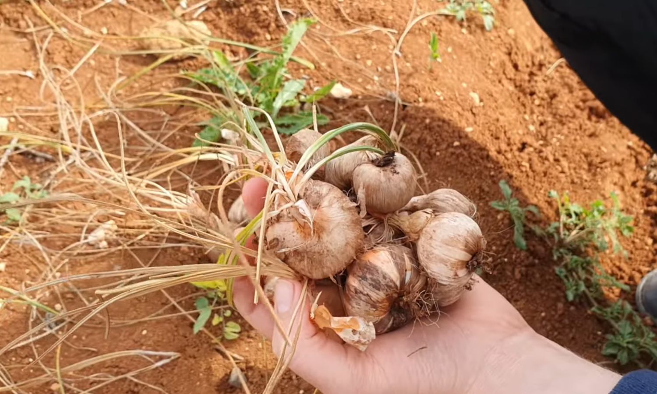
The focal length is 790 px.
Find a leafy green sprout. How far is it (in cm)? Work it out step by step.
Pixel: (263, 90)
Opposite edges: (188, 77), (334, 81)
Size in the image = √((334 − 188)² + (81 − 77)²) = 146 px
Actual size ≈ 13.0 cm
Depth = focal length × actual size ÷ size in the image = 790 × 13.0 ÷ 146 = 70.3 cm
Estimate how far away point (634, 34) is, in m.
0.591
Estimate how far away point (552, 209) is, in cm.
71.9
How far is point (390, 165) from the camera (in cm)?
50.8
